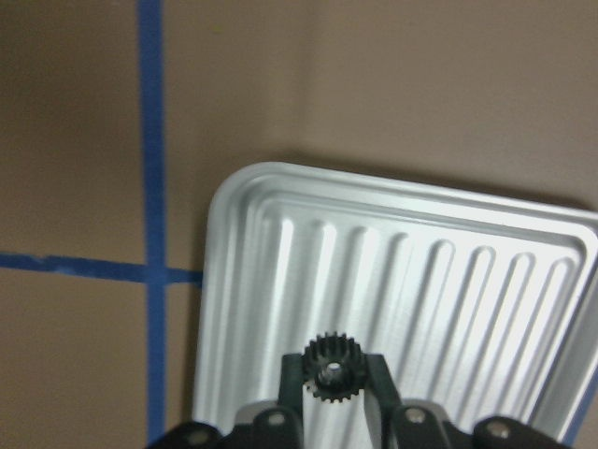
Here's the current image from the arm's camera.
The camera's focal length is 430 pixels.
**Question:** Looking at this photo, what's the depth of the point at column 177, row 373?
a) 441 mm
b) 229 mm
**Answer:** b

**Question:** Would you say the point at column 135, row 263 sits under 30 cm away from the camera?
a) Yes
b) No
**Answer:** a

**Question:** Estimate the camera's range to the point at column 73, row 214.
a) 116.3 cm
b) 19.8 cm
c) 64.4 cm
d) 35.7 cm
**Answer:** b

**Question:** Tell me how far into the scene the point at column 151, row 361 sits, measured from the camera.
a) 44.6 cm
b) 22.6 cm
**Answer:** b

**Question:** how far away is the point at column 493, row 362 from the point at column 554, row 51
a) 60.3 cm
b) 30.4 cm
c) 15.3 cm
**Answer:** c

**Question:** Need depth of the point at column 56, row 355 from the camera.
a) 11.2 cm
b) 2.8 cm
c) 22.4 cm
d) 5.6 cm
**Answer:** c

